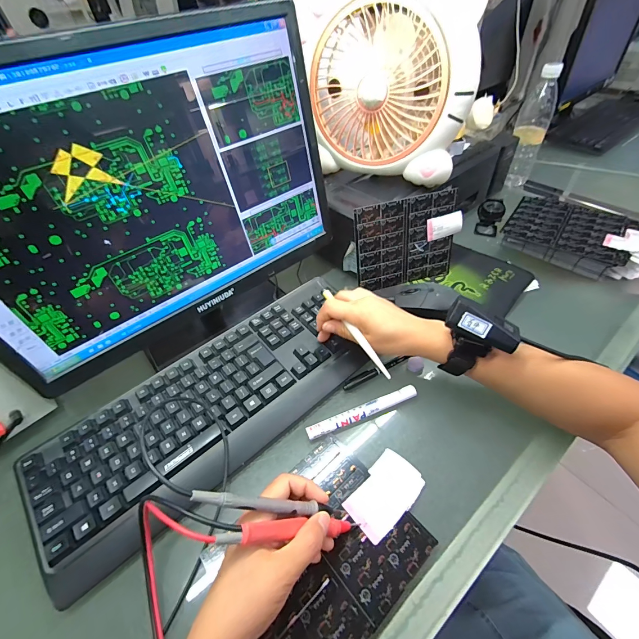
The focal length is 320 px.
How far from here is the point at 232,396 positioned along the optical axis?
38.7cm

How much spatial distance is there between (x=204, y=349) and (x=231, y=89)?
1.012 feet

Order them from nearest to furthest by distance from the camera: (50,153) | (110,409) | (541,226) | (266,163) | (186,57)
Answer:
(50,153), (186,57), (110,409), (266,163), (541,226)

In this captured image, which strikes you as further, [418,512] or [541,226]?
[541,226]

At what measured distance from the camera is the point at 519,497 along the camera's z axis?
328 mm

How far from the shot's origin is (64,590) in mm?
280

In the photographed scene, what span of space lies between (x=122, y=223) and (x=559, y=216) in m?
0.70

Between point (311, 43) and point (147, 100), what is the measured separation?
26.4 centimetres

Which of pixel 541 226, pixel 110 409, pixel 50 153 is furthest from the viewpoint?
pixel 541 226

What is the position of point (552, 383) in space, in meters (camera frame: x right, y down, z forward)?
(0.236, 0.065, 0.322)

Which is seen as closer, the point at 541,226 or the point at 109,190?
the point at 109,190

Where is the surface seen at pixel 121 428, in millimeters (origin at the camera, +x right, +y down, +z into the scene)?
(-225, 124, 360)

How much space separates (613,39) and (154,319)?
5.264 ft

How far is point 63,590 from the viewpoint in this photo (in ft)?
0.92

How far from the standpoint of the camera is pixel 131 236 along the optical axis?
352mm

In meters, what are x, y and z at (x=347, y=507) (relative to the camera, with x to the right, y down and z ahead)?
(0.028, 0.188, 0.318)

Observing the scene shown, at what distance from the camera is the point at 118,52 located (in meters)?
0.28

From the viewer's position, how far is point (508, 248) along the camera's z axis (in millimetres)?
605

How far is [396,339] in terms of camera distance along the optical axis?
365 mm

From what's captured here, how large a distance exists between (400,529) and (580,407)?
0.21 m

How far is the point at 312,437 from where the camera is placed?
1.206ft

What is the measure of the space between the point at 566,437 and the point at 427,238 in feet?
1.07
